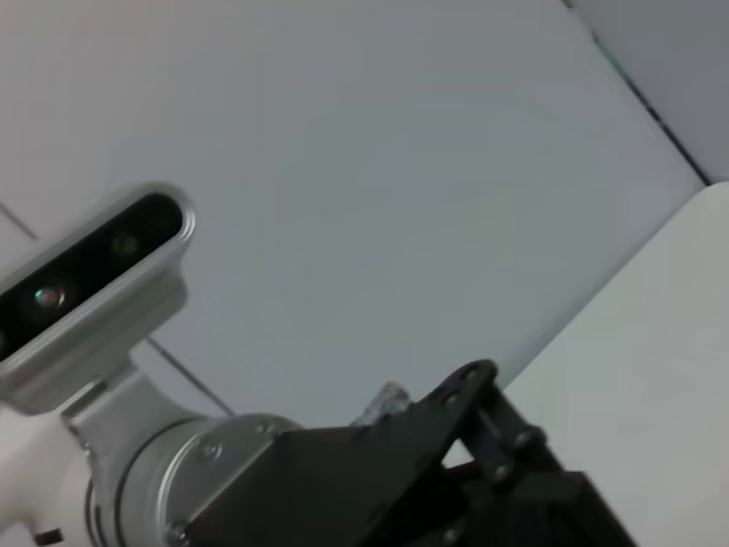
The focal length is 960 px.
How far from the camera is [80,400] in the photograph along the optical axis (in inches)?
11.36

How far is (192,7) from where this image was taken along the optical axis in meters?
0.682

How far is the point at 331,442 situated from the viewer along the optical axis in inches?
9.70

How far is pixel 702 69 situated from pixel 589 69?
11.1 cm

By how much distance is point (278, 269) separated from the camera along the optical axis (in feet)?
2.399

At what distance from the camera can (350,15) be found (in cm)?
70.8

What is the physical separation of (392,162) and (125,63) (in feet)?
0.664

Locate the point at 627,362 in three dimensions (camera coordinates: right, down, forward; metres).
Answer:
(0.181, 0.061, 0.659)

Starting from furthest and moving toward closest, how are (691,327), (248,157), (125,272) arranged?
(248,157), (691,327), (125,272)

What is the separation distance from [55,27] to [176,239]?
0.452 metres

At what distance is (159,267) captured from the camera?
269mm

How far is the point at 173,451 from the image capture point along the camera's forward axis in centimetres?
27.5

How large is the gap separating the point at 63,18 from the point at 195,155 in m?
0.124

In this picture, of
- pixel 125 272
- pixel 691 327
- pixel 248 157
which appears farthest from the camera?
pixel 248 157

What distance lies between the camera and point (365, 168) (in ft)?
2.401

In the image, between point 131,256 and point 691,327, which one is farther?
point 691,327

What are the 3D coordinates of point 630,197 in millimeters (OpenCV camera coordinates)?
(219, -63, 785)

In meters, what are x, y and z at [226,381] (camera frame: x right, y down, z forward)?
(-0.104, 0.081, 0.739)

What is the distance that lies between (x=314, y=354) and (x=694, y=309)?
28.5 cm

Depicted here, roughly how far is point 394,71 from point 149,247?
486mm

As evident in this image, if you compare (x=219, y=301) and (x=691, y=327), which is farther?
(x=219, y=301)

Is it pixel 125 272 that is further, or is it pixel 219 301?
pixel 219 301

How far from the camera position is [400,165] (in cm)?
73.8
